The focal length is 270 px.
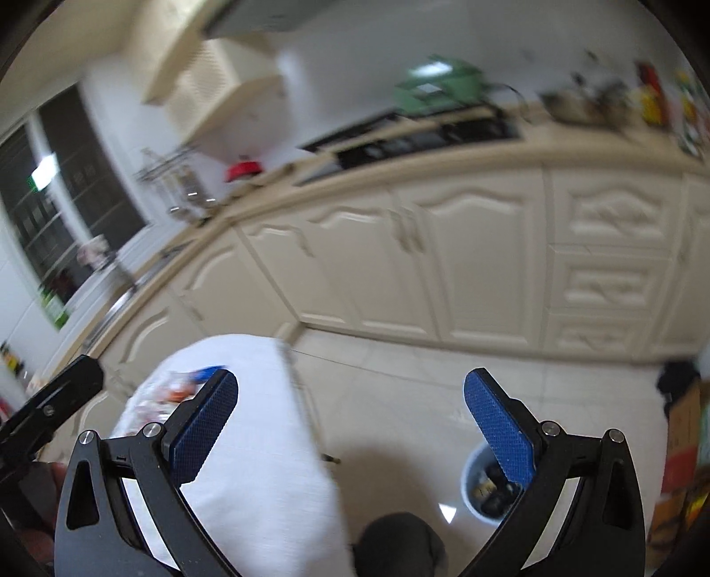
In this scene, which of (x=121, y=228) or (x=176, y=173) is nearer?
(x=121, y=228)

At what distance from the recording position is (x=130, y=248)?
1150 mm

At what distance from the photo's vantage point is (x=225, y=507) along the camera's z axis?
0.672ft

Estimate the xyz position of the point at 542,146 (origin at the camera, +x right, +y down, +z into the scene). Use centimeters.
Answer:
(40.2, -30.0, 40.2)

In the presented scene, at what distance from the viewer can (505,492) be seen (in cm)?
50.3

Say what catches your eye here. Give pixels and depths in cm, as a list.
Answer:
- bin [484, 488]: 54.1 cm
- floor [400, 400]: 97.3 cm

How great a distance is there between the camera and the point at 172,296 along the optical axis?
0.912m

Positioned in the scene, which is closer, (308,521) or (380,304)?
(308,521)

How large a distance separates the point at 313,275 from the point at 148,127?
1.414 metres

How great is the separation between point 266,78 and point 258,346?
4.008 feet

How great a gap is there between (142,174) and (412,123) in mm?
1487

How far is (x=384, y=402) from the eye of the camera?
988mm

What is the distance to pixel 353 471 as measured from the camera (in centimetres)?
81.1

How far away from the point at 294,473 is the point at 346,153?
0.845 metres

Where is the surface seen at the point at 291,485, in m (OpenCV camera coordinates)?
(-0.055, 0.186, 0.210)

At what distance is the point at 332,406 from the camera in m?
1.065

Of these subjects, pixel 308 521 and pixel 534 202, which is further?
pixel 534 202

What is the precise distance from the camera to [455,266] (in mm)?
730
